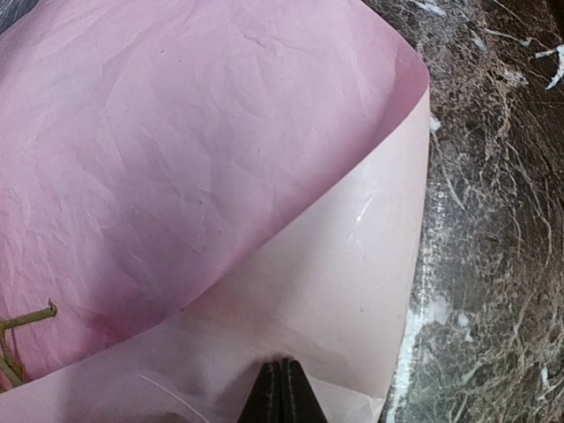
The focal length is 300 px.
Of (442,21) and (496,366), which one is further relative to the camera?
(442,21)

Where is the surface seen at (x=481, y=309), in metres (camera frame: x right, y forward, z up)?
(0.077, 0.091, -0.036)

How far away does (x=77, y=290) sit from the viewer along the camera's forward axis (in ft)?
0.362

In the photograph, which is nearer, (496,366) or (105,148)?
(496,366)

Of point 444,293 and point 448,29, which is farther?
point 448,29

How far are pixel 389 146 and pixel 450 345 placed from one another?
0.078 m

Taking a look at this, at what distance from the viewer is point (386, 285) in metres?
0.097

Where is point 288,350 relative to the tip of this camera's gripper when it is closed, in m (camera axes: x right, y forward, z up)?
(0.002, 0.003, 0.007)

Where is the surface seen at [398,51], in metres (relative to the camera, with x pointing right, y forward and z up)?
(0.057, 0.117, 0.074)

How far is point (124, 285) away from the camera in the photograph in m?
0.108

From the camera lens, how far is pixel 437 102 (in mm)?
110

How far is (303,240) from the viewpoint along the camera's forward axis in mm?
102

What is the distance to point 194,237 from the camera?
0.109 meters

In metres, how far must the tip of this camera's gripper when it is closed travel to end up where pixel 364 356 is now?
0.029

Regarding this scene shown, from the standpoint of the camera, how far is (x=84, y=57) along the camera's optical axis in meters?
0.142

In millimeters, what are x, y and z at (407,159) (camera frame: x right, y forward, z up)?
(50, 106, 20)

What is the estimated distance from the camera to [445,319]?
9.2cm

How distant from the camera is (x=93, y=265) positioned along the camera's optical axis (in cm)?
11.1

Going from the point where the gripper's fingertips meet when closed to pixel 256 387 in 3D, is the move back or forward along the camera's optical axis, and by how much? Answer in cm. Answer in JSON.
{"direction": "back", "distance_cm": 1.8}

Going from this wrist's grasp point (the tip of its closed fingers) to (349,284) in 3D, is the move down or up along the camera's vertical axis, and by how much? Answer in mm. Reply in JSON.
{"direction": "up", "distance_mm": 30}

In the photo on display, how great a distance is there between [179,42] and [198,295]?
12.0cm

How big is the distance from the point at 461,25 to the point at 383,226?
0.122 meters

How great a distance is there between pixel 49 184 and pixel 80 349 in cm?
8.2

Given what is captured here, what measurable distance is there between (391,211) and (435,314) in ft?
0.134
